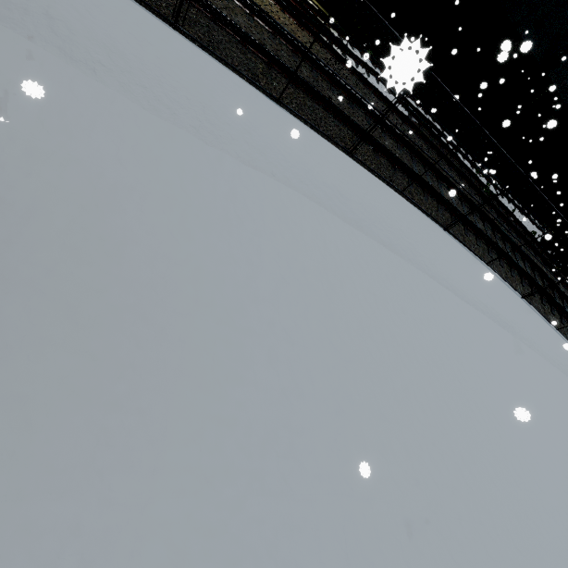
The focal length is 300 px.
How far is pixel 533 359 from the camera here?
22.6ft

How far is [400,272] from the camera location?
5.14 m

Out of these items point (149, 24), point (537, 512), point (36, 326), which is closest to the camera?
point (36, 326)

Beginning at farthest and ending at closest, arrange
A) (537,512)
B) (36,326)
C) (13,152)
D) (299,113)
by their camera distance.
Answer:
1. (299,113)
2. (537,512)
3. (13,152)
4. (36,326)

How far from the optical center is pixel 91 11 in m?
4.06

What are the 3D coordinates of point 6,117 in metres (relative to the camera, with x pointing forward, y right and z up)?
(2.45, -2.30, 1.38)

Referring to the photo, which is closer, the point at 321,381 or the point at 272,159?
the point at 321,381

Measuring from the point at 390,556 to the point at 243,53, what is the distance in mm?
8001

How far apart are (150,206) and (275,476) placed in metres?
2.58

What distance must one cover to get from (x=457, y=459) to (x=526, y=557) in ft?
4.21

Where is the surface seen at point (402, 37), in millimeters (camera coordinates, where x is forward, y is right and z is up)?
(15851, 6330, 13115)

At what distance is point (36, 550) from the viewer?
1.43 m

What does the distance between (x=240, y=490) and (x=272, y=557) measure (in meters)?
0.46

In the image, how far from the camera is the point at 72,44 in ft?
11.8

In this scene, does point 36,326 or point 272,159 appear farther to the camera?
point 272,159

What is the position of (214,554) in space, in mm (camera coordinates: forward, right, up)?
(1812, -430, -1667)

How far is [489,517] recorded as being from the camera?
3.37m

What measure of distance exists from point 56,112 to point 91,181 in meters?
0.83

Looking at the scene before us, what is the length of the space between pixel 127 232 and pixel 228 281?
98 centimetres

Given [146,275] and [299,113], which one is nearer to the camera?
[146,275]

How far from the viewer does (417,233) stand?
23.3 feet

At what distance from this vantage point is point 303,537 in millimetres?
2145

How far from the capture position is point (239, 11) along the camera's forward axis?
713 cm
